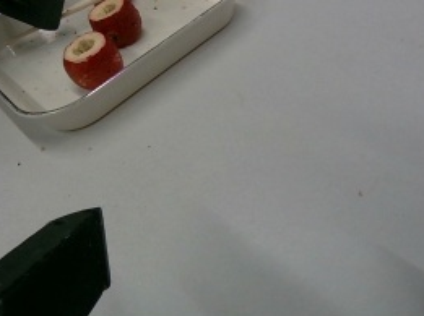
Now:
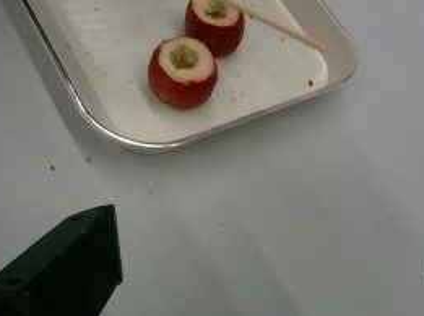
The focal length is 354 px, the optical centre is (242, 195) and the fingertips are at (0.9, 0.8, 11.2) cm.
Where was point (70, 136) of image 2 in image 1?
[30, 141]
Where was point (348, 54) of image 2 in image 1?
out of view
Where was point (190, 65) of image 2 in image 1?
[88, 48]
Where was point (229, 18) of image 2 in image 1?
[117, 8]
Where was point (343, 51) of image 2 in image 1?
out of view
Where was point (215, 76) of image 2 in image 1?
[109, 46]
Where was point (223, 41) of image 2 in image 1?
[119, 26]
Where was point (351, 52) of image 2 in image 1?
out of view
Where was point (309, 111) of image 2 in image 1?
[218, 41]
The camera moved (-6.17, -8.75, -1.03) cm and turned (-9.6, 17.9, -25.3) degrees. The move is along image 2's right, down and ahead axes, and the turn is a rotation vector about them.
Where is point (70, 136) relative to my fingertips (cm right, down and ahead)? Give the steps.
Match in image 1: (30, 141)
Lens distortion: small
With the camera's turn undone = (30, 141) rotated by (9.6, -17.9, 25.3) degrees = (-102, -96)
Shift in y = -96 - 136 = -232 px
Pixels from centre = -96 - 195 = -291 px
Depth = (focal length * move down - pixels from centre * move ahead) / shift = (354 * (-8.75) - (-291) * (-1.03)) / (-232) = (-3097.5 - 299.73) / (-232) = -3397.23 / (-232) = 14.6 cm
Right of the camera = (x - centre x) * depth / focal length = (70 - 242) * 14.6 / 354 = -7.1 cm
Down from the camera = (y - centre y) * depth / focal length = (136 - 195) * 14.6 / 354 = -2.4 cm
Offset = (right, down, depth) - fingertips = (-7.1, -2.4, 14.6) - (0.9, 0.8, 11.2) = (-8.0, -3.2, 3.4) cm
Would closing now pinch that exact spot? no
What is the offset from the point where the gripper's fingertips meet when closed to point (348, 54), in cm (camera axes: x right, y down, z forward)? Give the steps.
Match in image 1: out of view, so can't triangulate
Depth: about 19.5 cm
Right of the camera = (x - centre x) * depth / focal length = (348 - 242) * 19.5 / 354 = 5.8 cm
Down from the camera = (y - centre y) * depth / focal length = (54 - 195) * 19.5 / 354 = -7.8 cm
Offset = (right, down, depth) - fingertips = (5.8, -7.8, 19.5) - (0.9, 0.8, 11.2) = (4.9, -8.6, 8.3) cm
Would closing now pinch that exact spot? no
